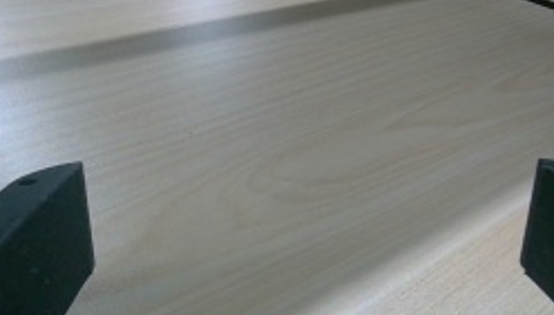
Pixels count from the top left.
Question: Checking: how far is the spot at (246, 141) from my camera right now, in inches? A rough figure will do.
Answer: Approximately 9 inches.

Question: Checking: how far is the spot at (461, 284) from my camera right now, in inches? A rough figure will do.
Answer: Approximately 7 inches.

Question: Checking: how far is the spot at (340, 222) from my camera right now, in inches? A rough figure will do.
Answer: Approximately 8 inches.

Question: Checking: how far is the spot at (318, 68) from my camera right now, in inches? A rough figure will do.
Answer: Approximately 12 inches.

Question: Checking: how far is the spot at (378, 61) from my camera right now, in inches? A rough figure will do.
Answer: Approximately 13 inches.

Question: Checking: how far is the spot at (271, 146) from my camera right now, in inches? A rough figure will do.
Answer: Approximately 9 inches.

